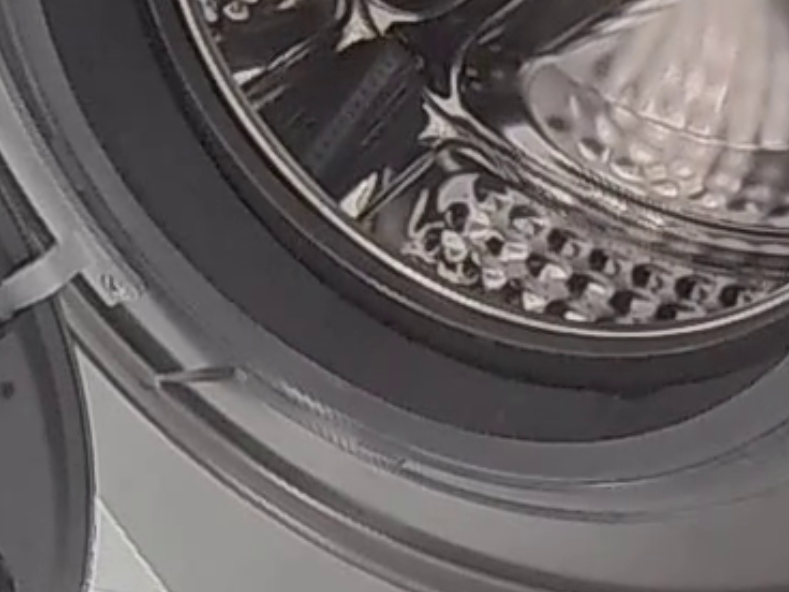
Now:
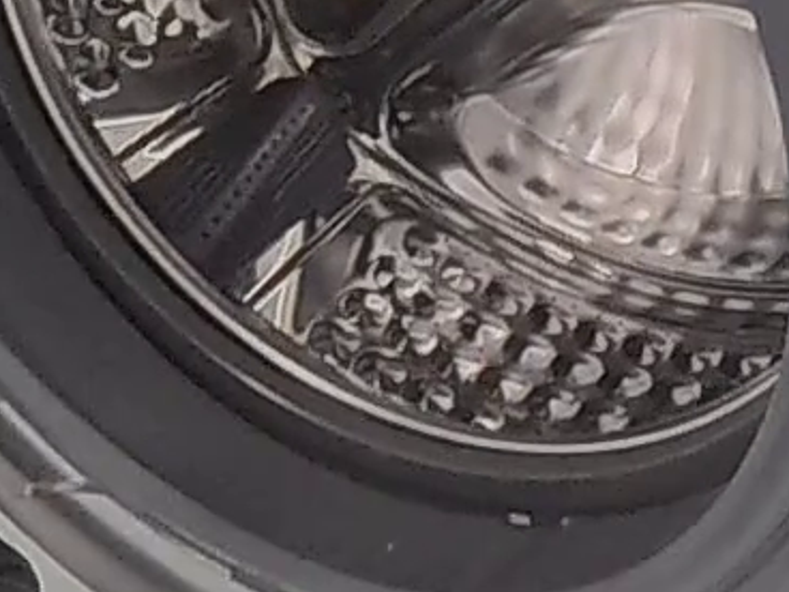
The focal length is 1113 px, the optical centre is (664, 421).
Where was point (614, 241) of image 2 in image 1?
[662, 194]
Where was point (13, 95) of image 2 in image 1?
[167, 23]
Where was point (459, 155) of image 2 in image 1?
[524, 114]
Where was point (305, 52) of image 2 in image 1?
[383, 17]
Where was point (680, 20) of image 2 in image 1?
out of view
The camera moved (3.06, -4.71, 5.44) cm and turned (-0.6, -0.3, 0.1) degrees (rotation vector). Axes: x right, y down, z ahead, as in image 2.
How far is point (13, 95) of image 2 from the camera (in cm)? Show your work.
Same point in image 1: (167, 23)
Lens distortion: too large to triangulate
Depth: about 34.1 cm
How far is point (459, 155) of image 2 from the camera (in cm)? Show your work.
Same point in image 1: (524, 114)
Lens distortion: too large to triangulate
Depth: about 59.3 cm
